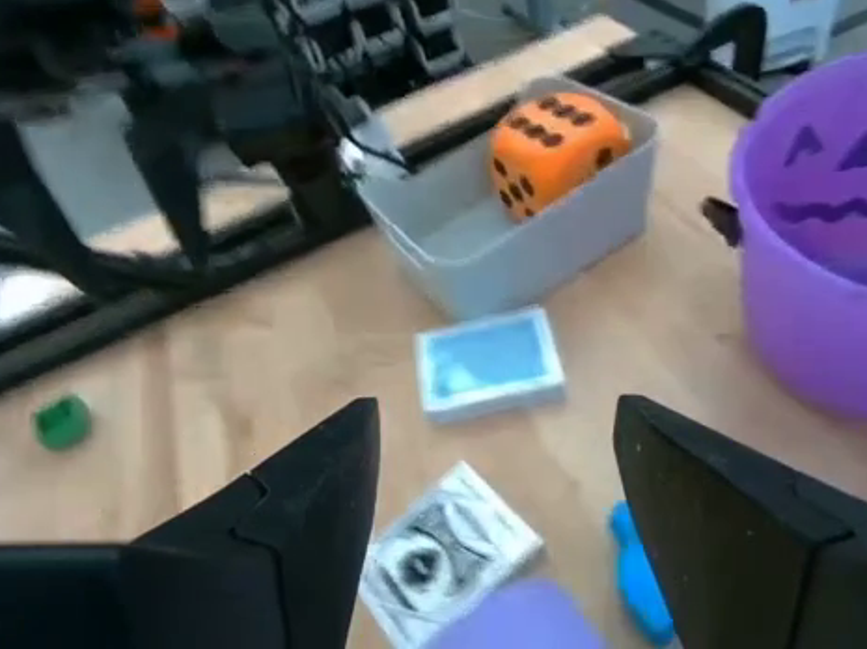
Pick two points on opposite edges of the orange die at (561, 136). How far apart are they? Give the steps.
Real size ≈ 9.7 cm
Endpoints: (495, 182), (604, 107)
Size in pixels = √((604 - 495)² + (182 - 107)²) = 132 px
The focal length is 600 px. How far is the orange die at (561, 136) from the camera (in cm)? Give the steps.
Distance = focal length × real size / size in pixels = 600 × 9.7 / 132 = 44.1 cm
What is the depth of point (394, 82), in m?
2.121
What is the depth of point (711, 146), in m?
0.511
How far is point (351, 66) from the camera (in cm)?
202.6
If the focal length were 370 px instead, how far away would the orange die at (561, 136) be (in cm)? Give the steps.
Distance = focal length × real size / size in pixels = 370 × 9.7 / 132 = 27.2 cm
